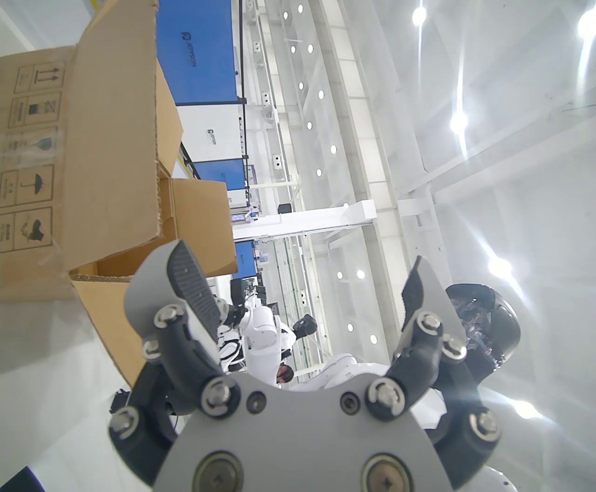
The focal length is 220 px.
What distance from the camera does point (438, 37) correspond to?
11.344 ft

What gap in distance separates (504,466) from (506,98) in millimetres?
6179

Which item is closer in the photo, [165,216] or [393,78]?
[165,216]

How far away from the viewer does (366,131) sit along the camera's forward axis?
494.2 cm

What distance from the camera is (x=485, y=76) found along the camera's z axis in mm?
3124

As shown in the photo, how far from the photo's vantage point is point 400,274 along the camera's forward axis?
4822 millimetres

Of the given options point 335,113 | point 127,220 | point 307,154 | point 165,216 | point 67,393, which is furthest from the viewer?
point 307,154

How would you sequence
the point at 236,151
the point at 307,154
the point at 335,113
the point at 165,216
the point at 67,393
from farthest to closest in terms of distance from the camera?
the point at 307,154
the point at 335,113
the point at 236,151
the point at 165,216
the point at 67,393

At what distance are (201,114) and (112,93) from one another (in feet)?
10.994

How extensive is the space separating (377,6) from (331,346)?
27.994ft

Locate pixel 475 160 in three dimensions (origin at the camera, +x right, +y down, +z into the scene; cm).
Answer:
(285.9, -142.8, 360.7)

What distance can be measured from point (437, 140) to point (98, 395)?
16.704 feet

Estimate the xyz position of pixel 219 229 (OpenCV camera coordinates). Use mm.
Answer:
(-201, -38, 527)

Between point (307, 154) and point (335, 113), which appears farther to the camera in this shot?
point (307, 154)

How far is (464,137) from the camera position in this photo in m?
3.623

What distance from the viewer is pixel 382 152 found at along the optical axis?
16.244 ft

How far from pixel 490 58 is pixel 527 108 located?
98.4cm

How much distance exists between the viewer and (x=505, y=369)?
11.561 ft

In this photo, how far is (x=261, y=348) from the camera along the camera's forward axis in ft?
2.090

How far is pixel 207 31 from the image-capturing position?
74.39 inches

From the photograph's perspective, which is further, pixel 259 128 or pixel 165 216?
pixel 259 128

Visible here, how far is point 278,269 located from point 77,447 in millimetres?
7035

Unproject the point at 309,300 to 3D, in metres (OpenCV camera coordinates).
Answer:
(0.171, 1.743, 7.043)
